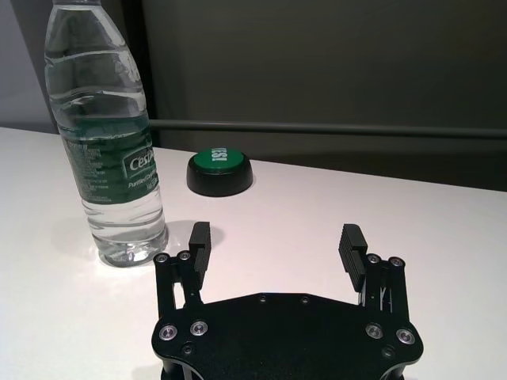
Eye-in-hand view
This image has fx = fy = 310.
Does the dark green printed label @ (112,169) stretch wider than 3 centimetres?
yes

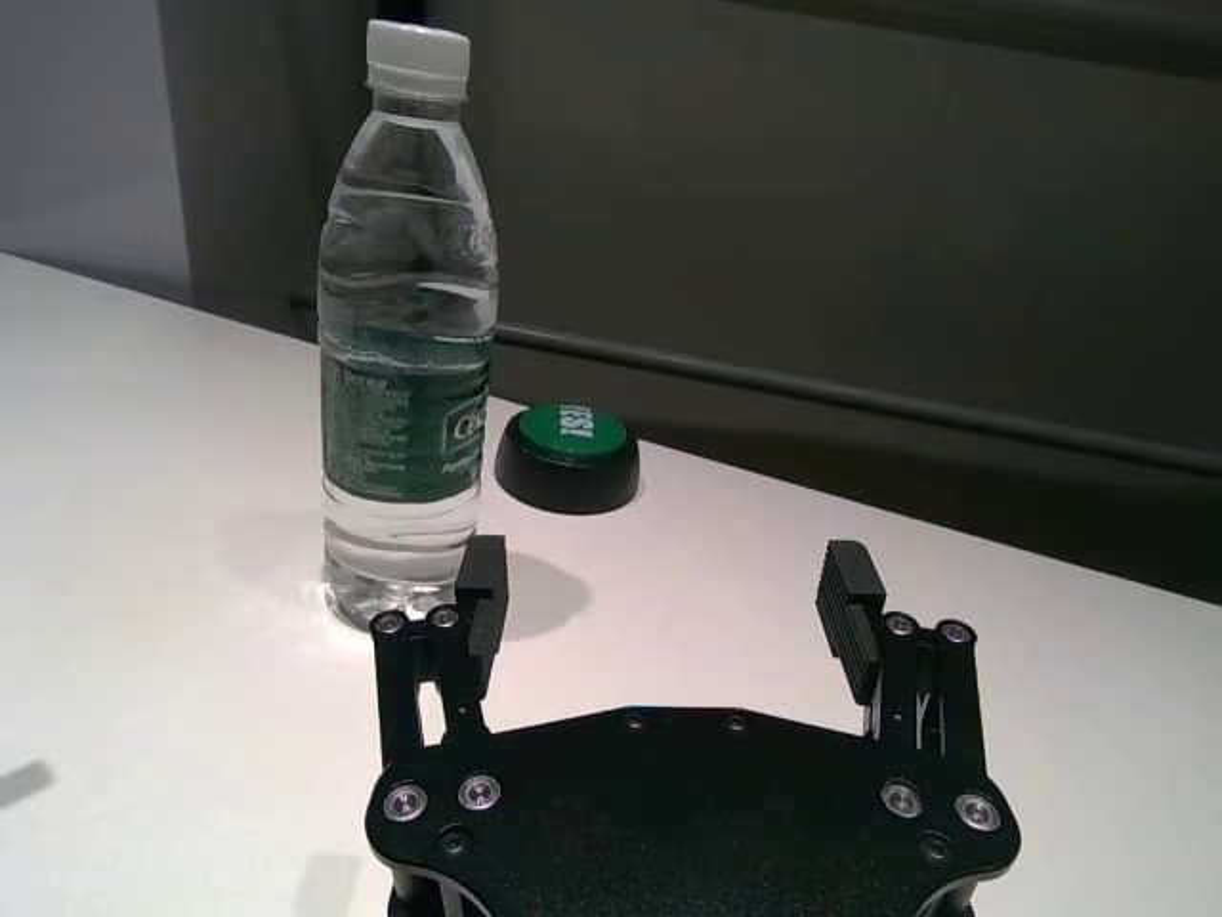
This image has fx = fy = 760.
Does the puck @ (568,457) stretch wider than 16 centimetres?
no

